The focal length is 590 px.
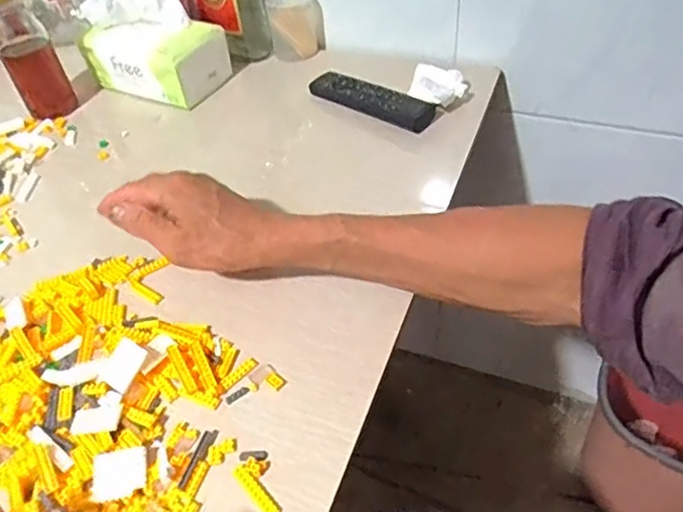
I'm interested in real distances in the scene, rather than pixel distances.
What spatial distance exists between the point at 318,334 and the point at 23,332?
8.89 inches

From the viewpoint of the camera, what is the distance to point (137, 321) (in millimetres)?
459

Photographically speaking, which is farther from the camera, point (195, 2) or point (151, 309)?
point (195, 2)

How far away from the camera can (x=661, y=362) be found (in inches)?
13.57

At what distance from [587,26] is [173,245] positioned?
563mm

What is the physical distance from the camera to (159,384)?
0.415 meters

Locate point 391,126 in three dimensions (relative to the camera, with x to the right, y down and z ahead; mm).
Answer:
(51, -133, 608)

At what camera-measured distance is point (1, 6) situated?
24.49 inches

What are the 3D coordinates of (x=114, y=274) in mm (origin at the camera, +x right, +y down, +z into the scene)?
(-192, 16, 500)

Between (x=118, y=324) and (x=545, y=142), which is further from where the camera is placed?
(x=545, y=142)

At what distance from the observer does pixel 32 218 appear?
0.568 m

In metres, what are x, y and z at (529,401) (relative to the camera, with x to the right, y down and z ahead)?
(0.337, 0.261, 1.063)

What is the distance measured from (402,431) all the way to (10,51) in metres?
0.802

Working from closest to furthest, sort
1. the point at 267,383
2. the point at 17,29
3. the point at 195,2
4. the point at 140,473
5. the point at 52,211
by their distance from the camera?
the point at 140,473 → the point at 267,383 → the point at 52,211 → the point at 17,29 → the point at 195,2

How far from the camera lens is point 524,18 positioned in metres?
0.720

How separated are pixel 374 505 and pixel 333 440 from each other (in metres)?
0.612

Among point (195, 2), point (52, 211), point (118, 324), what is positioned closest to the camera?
point (118, 324)

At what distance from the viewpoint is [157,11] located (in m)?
0.677

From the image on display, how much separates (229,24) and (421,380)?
27.42 inches

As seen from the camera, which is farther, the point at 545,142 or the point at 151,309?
the point at 545,142

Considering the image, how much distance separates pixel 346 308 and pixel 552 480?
2.279 ft

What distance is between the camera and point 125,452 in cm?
37.6

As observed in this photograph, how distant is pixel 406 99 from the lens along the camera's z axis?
0.617m
